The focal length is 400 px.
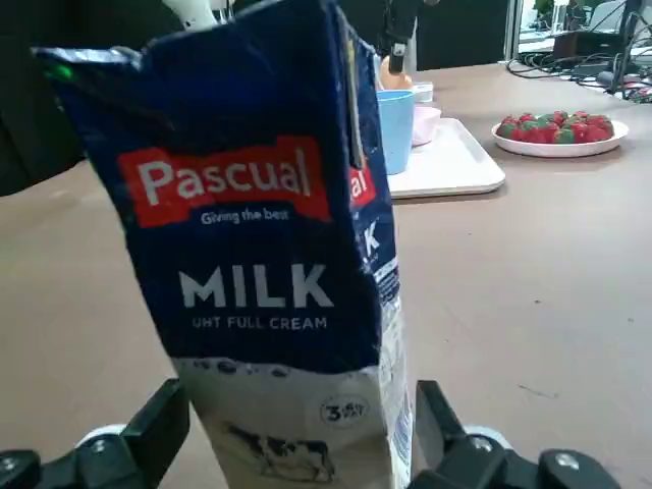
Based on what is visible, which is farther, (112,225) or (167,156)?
(112,225)

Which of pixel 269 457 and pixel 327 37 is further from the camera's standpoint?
pixel 269 457

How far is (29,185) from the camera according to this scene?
31.45 inches

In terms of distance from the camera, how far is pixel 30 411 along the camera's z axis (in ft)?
0.847

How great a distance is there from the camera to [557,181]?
48.2 centimetres

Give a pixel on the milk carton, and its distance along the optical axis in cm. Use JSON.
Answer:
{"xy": [276, 256], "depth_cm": 10.1}

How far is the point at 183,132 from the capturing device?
8.8 centimetres

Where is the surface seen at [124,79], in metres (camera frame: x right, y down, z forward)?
(-0.043, -0.035, 0.083)

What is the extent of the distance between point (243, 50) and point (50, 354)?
0.330 metres

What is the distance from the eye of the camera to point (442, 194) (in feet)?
1.567

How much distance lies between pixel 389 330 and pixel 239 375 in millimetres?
53

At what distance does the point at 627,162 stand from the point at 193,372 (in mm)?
597

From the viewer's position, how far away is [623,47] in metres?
1.016

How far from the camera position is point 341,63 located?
0.079 m

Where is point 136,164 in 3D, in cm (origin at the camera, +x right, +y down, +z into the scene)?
(-4.6, -2.0, 9.5)

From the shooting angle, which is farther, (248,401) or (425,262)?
(425,262)

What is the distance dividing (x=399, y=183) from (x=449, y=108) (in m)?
0.511

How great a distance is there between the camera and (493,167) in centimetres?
51.3
